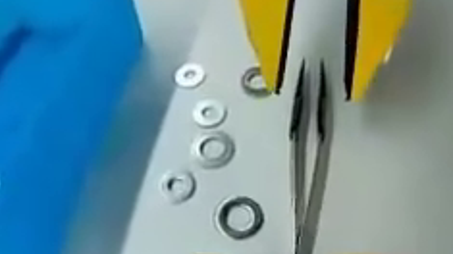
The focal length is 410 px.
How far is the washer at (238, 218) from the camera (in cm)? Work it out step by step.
Physical size ≈ 2.0 cm
Edge pixels: (214, 218), (263, 218)
Apparent size = 263 − 214 = 49 px
Distance = focal length × physical size ÷ apparent size = 410 × 2.0 ÷ 49 = 16.7 cm
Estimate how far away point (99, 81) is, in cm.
17.9
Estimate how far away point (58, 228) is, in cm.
14.5
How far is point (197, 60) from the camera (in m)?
0.220
